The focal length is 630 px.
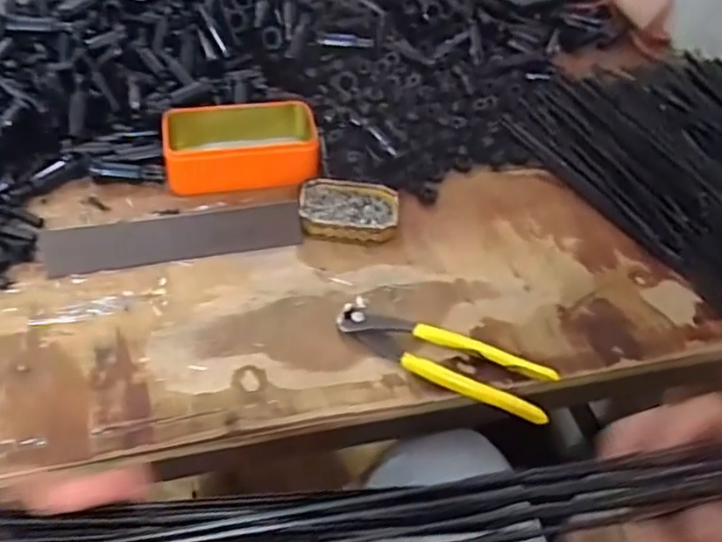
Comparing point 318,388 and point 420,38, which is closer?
point 318,388

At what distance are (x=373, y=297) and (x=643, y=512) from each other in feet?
0.969

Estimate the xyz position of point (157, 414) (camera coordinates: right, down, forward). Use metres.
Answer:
(-0.144, 0.101, 0.434)

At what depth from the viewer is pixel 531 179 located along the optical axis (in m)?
0.640

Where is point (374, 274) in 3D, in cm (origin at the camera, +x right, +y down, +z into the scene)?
(1.1, 0.3, 53.7)

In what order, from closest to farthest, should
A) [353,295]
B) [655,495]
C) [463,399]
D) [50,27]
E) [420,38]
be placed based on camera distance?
[655,495] → [463,399] → [353,295] → [50,27] → [420,38]

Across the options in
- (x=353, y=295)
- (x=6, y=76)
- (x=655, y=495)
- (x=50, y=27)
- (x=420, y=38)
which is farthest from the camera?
(x=420, y=38)

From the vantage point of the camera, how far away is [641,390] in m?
0.804

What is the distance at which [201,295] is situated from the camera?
503mm

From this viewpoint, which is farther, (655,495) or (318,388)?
(318,388)

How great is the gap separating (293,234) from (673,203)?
34.3 centimetres

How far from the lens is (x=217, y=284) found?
1.684ft

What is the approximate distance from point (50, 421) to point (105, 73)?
0.382m

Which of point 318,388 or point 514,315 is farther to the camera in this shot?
point 514,315

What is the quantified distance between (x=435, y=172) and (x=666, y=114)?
0.234 metres

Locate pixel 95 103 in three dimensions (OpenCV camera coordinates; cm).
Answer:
(-26.4, -16.7, 60.8)

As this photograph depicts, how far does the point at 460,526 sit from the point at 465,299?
0.922 ft

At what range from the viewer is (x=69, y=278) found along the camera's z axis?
50.8cm

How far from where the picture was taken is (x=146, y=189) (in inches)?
22.76

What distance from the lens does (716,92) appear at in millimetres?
669

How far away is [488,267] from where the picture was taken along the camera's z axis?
0.555 meters

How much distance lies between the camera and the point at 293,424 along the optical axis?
441 mm

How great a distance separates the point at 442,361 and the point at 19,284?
13.54 inches
